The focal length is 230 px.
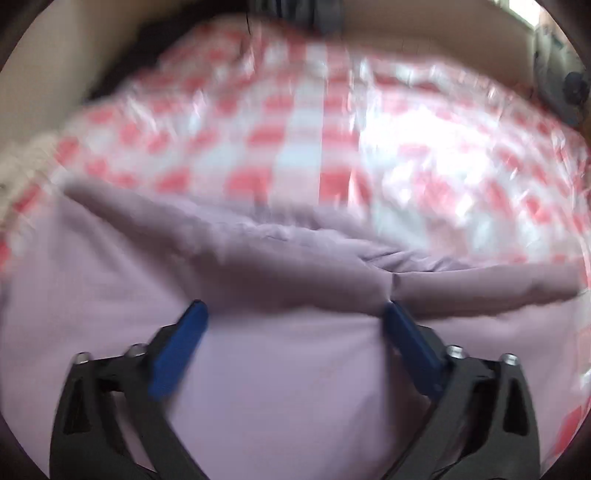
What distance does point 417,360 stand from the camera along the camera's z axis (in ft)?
0.234

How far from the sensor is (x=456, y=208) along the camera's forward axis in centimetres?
18.4

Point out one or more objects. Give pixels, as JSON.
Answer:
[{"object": "darker folded ridge", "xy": [296, 266]}, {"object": "checked sheet", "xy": [332, 129]}]

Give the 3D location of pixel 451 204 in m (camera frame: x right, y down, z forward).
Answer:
(0.156, -0.037, 0.187)

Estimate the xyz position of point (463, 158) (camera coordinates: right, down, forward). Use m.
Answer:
(0.224, -0.110, 0.228)

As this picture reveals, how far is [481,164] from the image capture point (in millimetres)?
222

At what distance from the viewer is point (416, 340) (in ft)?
0.247

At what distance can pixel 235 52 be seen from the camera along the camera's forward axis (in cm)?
42.3

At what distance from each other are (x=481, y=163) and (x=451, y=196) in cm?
11.7

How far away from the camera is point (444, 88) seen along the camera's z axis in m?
0.354

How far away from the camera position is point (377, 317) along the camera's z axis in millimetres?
114

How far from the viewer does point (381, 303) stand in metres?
0.112
